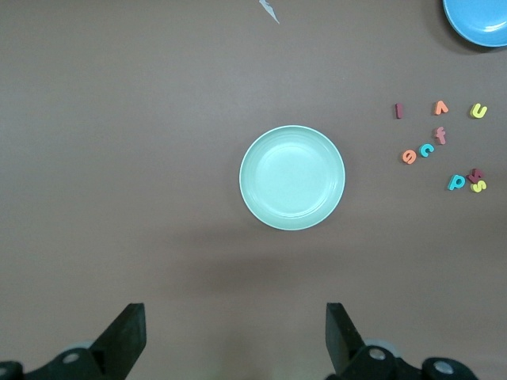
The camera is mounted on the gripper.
Robot self-check: advance 0.3 m in gripper direction; still short of the plate located at column 293, row 169? Return a boolean.
true

Say whether the arm needs to shift left or right to align with the plate located at column 293, row 169.
right

Up or down relative to the camera picture to get the arm pointing at the plate located at column 293, row 169?
up

